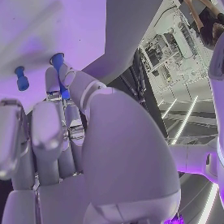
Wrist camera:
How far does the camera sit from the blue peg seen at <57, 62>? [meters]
The camera is 0.115 m from the blue peg seen at <57, 62>.
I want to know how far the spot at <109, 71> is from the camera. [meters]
Estimated at 0.421 m.
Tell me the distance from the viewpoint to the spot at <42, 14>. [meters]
It's about 0.066 m away.
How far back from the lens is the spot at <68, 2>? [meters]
Roughly 0.075 m.
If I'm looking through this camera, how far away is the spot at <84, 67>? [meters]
0.233 m from the camera.
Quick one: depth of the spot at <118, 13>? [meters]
It's roughly 0.142 m from the lens.
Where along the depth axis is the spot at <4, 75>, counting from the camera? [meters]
Depth: 0.078 m.
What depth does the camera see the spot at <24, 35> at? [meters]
0.067 m, roughly.
